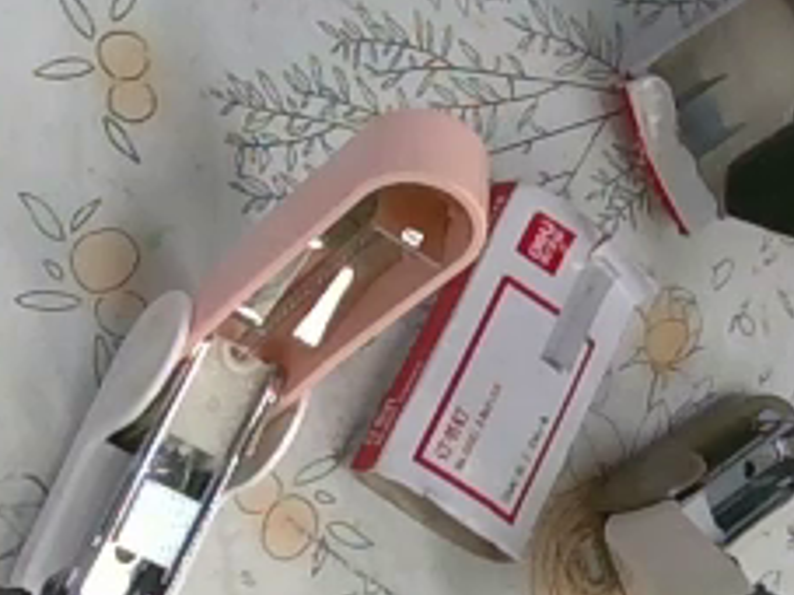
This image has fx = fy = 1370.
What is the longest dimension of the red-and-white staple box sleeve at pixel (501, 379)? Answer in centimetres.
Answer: approximately 6.8 centimetres
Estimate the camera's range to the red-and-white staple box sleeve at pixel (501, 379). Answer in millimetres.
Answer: approximately 266 millimetres
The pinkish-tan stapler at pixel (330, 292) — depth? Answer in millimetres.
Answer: approximately 218 millimetres
